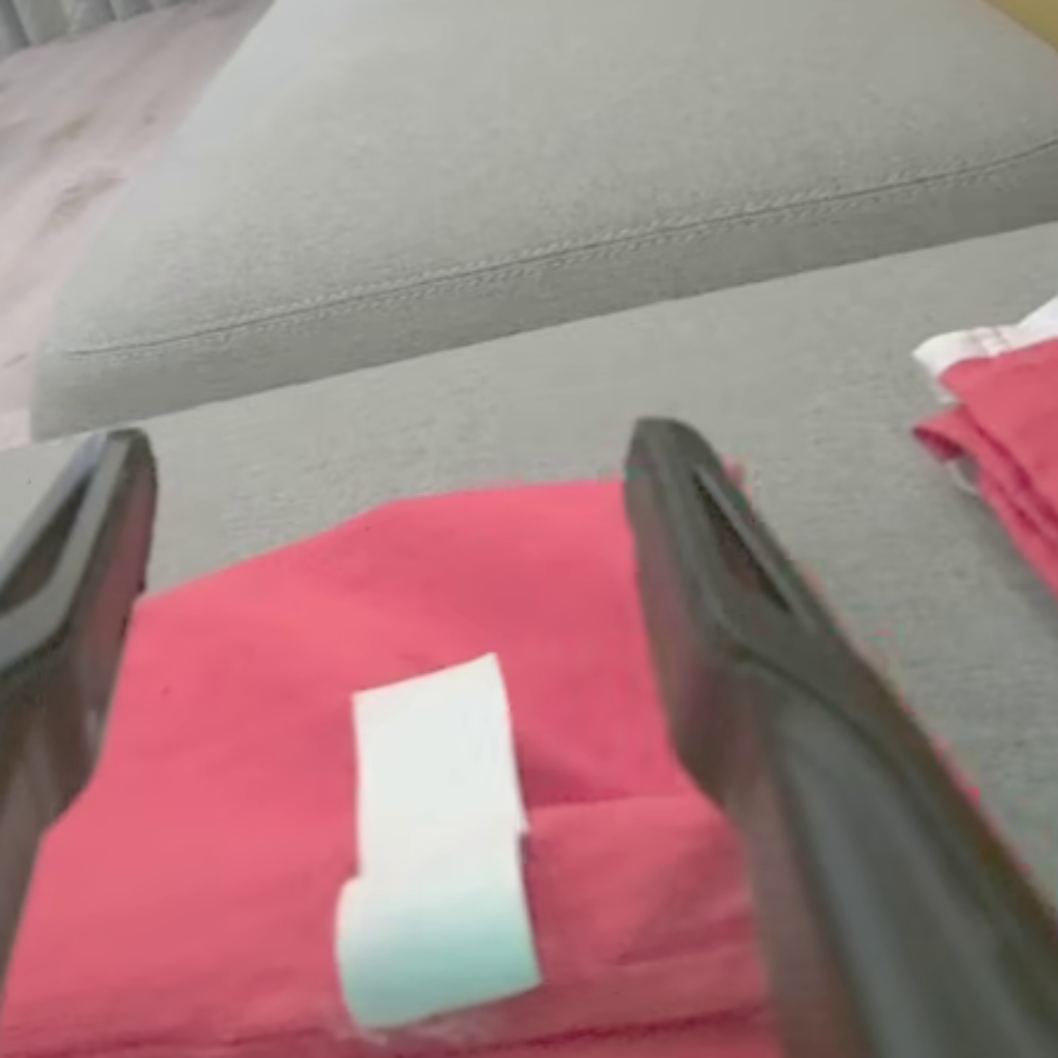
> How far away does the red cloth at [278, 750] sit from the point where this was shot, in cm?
20.6 centimeters
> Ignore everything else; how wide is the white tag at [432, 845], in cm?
2.4 centimeters
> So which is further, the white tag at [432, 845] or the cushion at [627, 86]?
the cushion
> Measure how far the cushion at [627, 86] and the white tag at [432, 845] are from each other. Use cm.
49.6 centimeters
